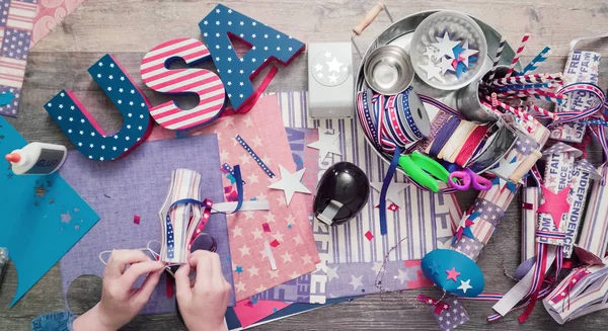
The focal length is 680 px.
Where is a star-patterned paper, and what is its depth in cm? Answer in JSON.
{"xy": [256, 187], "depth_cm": 116.3}
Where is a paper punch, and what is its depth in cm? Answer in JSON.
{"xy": [330, 80], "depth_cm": 111.0}
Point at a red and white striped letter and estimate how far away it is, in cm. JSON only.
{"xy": [182, 84], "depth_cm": 114.5}
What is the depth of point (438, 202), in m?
1.160
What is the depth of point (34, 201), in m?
1.164
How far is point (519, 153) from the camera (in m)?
1.084
